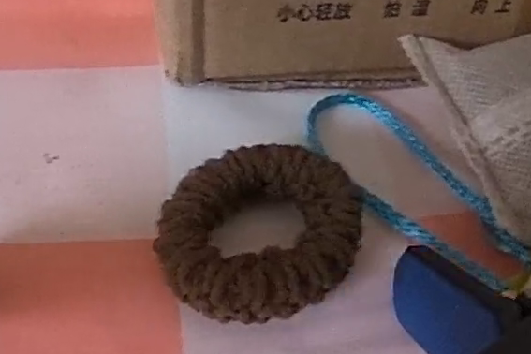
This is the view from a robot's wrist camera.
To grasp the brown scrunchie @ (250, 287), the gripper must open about 4.8 centimeters.
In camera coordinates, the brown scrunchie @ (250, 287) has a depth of 14.2 centimeters.
